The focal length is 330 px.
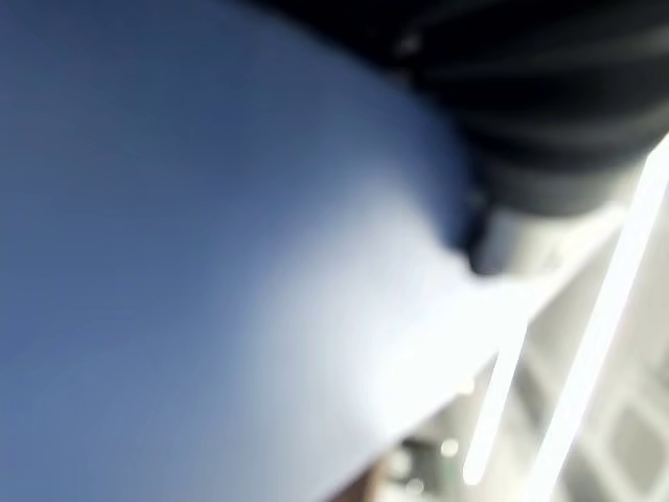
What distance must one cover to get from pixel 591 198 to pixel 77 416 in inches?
5.51

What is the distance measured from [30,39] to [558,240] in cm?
12.1

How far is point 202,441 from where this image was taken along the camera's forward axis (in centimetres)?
9.9

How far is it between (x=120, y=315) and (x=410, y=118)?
0.274ft

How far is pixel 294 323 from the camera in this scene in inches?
4.08

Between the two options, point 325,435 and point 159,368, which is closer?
point 159,368

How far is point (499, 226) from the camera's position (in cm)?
9.0

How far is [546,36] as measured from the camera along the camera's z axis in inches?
2.48

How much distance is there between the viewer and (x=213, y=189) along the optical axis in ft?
0.24

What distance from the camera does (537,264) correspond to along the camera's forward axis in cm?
9.7

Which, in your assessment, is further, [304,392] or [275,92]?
[304,392]

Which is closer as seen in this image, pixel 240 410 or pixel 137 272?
pixel 137 272

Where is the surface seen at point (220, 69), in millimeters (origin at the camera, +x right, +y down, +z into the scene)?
(-25, -40, 66)

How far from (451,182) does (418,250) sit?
2.6 centimetres

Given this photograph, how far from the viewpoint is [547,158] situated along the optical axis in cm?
8.5

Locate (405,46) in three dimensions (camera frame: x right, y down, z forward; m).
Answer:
(0.014, -0.050, 0.073)

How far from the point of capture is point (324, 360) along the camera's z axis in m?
0.12
